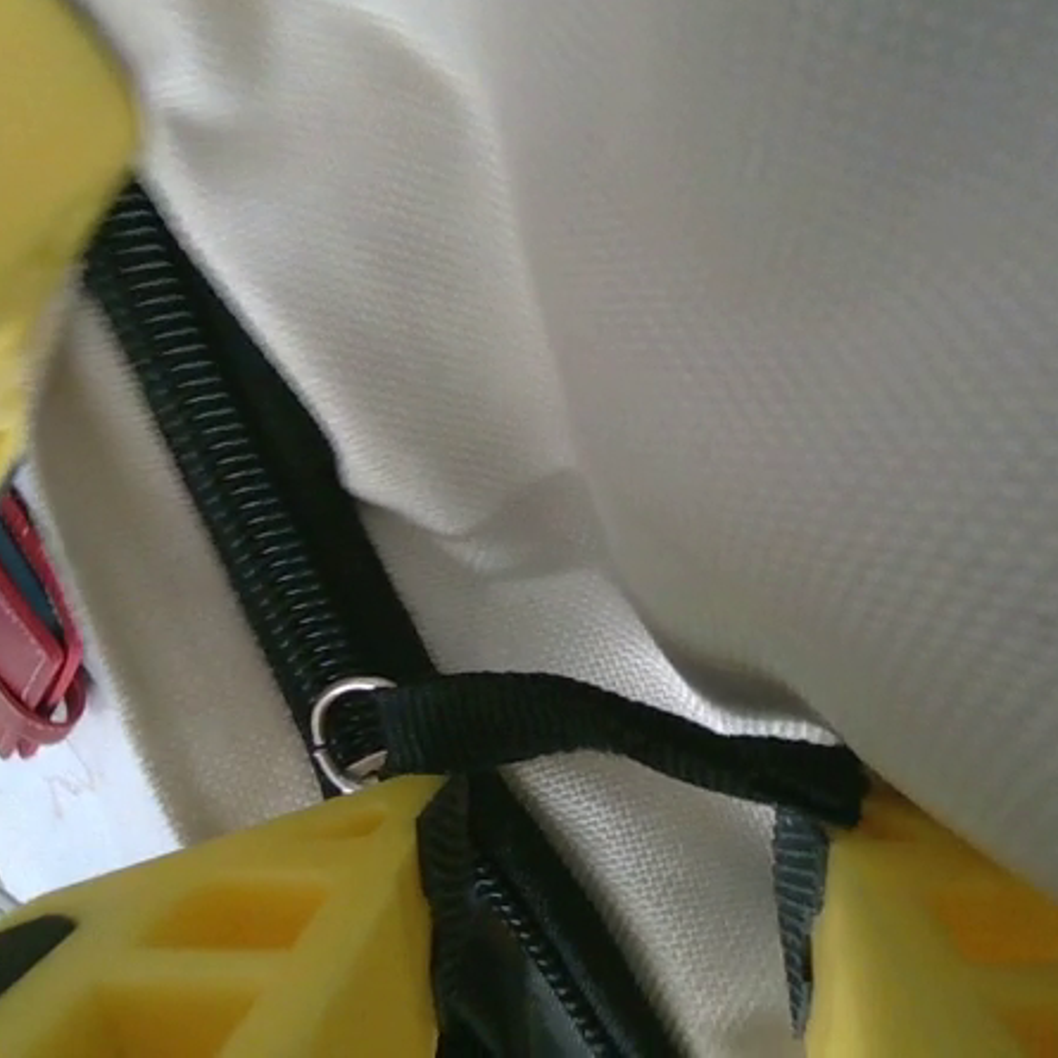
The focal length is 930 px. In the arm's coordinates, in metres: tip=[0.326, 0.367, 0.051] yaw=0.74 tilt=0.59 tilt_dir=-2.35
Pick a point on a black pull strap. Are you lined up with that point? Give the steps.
Black pull strap: at (595, 726)
Going straight down, the gripper lands at: (699, 734)
Error right in the image ≈ -0.005 m
Error up in the image ≈ 0.010 m
Image right, in the arm's axes = (cos(yaw), sin(yaw)) = (cos(0.74), sin(0.74)) = (0.738, 0.674)
Image up, in the arm's axes = (-sin(yaw), cos(yaw)) = (-0.674, 0.738)
Move = error right × image right + error up × image up = -0.005 × (0.738, 0.674) + 0.010 × (-0.674, 0.738) = (-0.010, 0.004) m
New position = tip + move = (0.326, 0.367) + (-0.010, 0.004) = (0.316, 0.371) m
Length of the move = √((-0.010)² + 0.004²) = 0.011 m
Lined up (within 0.02 m)? 0.011 < 0.02, so yes
